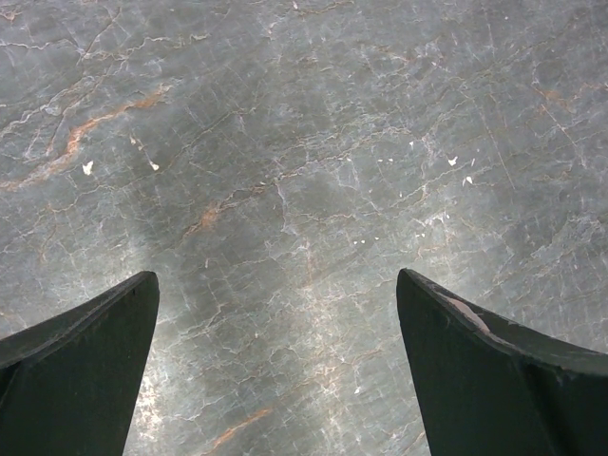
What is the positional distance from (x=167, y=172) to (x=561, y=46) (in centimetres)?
41.3

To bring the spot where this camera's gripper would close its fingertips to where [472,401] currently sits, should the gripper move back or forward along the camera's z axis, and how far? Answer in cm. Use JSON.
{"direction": "back", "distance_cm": 5.7}

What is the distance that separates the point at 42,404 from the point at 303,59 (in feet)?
1.07

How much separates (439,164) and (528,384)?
33.8 cm

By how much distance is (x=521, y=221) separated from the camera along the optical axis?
1.372 ft

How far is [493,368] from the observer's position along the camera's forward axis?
0.274 ft

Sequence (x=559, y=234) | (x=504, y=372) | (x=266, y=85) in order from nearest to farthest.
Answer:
(x=504, y=372)
(x=266, y=85)
(x=559, y=234)

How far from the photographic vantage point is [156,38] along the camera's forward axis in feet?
1.01

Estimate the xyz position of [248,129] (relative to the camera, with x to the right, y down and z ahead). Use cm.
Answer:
(-4.6, -8.0, 33.1)

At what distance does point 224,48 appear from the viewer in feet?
1.06

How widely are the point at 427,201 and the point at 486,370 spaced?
0.31 metres

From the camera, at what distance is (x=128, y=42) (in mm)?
302

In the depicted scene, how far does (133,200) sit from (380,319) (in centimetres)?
23.2

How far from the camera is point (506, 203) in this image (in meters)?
0.41

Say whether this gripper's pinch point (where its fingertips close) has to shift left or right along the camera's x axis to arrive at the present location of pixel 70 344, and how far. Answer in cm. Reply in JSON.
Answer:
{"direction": "left", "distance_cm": 3.9}

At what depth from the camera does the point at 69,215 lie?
29.1 cm

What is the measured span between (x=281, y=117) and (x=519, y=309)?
300 millimetres

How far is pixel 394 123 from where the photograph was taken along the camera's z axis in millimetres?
373

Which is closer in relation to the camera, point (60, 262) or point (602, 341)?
point (60, 262)

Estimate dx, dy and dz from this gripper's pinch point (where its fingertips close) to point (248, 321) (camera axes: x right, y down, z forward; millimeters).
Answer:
(-35, 57, 185)

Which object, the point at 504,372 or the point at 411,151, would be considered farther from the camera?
the point at 411,151

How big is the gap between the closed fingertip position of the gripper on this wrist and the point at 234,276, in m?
0.19

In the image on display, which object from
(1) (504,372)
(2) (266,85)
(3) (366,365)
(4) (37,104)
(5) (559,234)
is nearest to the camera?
(1) (504,372)

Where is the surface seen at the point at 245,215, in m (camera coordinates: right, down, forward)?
(-0.048, -0.010, 0.332)

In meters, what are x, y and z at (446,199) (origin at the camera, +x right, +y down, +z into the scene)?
(0.133, -0.026, 0.391)

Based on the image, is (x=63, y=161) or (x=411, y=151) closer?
(x=63, y=161)

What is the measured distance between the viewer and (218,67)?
0.32 meters
